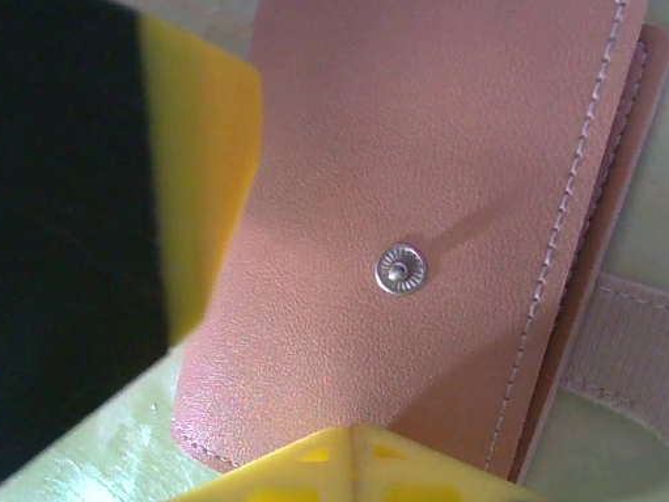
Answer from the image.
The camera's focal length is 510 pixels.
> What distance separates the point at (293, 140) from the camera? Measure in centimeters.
10.2 centimeters.
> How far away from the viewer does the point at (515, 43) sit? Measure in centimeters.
8.4 centimeters.
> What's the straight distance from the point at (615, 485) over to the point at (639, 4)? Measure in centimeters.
7.9 centimeters.
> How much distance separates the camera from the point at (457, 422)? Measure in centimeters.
8.8 centimeters.
